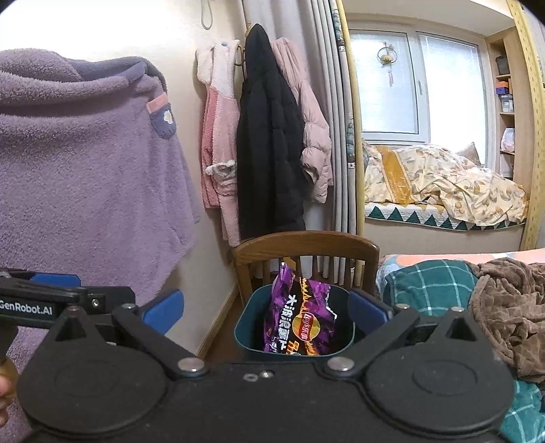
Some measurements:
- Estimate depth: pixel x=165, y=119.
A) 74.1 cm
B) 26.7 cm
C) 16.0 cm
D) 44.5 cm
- A)
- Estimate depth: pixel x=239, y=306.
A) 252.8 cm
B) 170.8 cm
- B)
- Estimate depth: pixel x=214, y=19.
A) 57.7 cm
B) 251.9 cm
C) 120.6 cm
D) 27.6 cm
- C)
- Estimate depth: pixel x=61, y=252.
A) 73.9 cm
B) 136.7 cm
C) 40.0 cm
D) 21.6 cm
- C)
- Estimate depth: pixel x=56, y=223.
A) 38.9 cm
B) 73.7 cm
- A)
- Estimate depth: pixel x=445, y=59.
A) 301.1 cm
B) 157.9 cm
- B)
